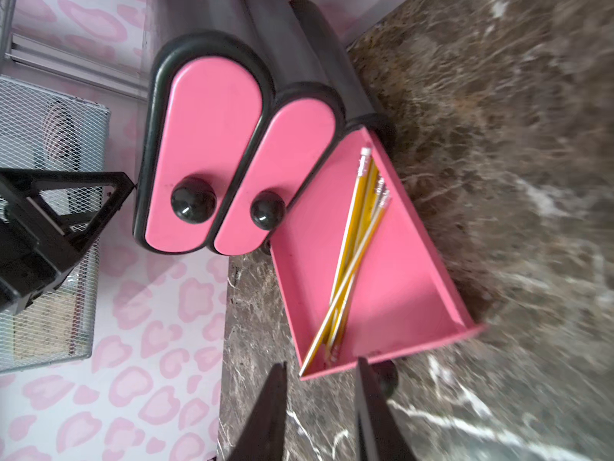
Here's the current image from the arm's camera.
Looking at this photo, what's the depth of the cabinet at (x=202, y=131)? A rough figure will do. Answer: 16 centimetres from the camera.
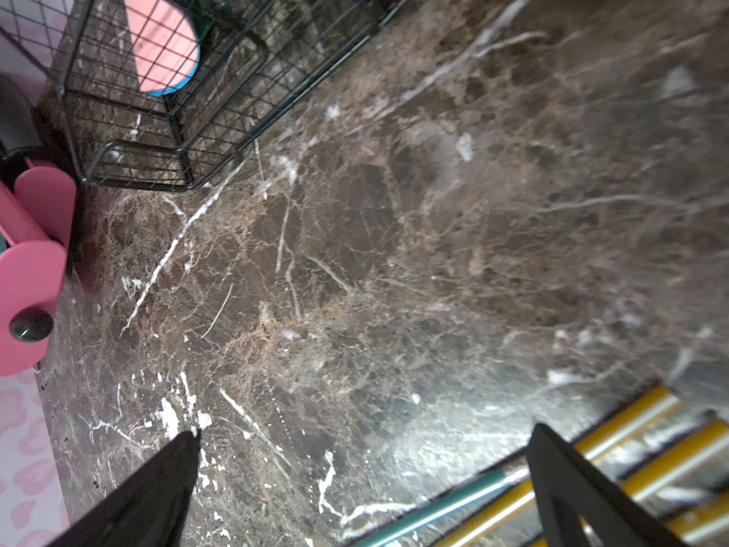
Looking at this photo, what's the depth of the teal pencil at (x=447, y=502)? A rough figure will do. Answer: 16 centimetres from the camera.
